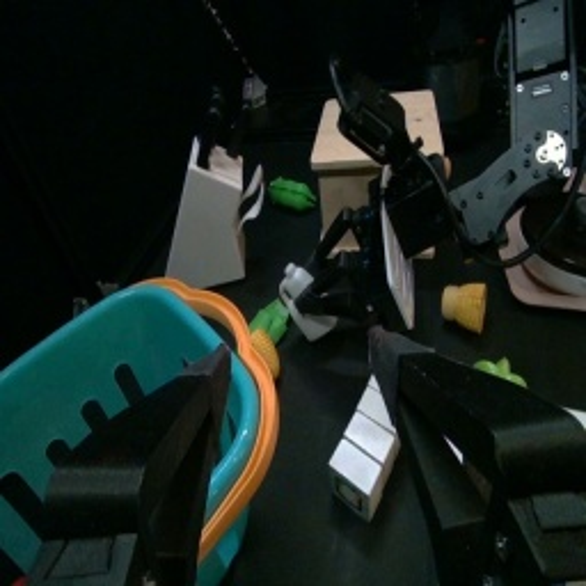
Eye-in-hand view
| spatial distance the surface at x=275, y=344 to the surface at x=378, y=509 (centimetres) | 18.4 |
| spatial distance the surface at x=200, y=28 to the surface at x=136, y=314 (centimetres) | 63.9 |
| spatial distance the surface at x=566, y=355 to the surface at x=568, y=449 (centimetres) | 36.2 |
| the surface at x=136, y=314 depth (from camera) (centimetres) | 31.9 |
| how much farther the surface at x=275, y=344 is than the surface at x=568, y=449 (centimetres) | 36.1 |
